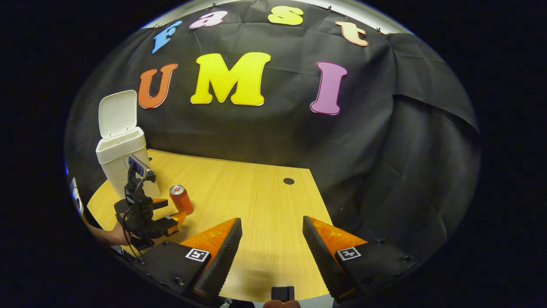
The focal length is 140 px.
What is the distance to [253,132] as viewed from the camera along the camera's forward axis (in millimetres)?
619

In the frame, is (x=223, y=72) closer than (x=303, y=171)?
Yes

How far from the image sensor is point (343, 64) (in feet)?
1.468

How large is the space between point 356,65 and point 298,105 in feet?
1.320

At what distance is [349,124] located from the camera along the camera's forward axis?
0.587 m

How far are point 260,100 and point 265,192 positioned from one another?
43.1cm

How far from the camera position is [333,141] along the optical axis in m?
0.637

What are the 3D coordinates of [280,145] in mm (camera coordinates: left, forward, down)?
(-33, 657, -44)

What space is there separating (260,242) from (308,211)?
0.717 feet

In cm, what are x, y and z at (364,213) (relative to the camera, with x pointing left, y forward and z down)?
(-54.8, 63.0, 39.6)

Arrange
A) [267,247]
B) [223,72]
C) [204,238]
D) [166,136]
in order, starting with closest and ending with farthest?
[204,238] < [267,247] < [223,72] < [166,136]

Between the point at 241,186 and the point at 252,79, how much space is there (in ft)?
1.681

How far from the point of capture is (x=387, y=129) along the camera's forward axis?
0.546 m

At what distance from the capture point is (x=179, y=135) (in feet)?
2.016

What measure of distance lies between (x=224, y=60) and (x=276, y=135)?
47.1 cm

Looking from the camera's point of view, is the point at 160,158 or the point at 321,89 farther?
the point at 160,158

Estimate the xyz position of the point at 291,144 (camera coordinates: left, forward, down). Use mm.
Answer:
(-87, 654, -49)

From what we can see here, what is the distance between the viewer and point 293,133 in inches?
24.55

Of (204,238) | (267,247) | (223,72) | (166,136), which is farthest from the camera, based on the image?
(166,136)

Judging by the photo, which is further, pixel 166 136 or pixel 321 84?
pixel 166 136

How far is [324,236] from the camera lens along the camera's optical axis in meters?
0.093

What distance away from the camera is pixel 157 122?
21.06 inches
